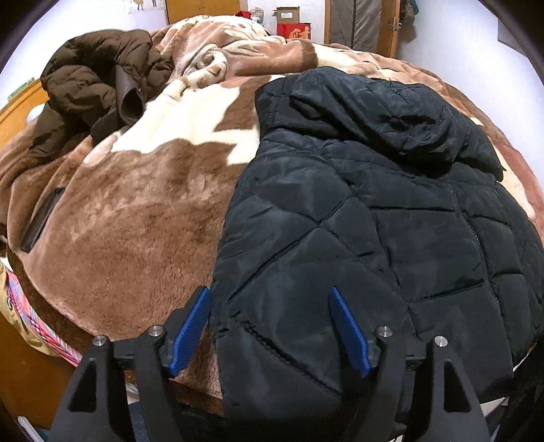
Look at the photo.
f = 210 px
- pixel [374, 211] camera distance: 163 mm
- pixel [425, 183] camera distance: 189 mm
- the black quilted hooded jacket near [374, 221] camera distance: 156 mm
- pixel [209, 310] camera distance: 107 mm
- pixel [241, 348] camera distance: 91 mm
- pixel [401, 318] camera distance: 113 mm
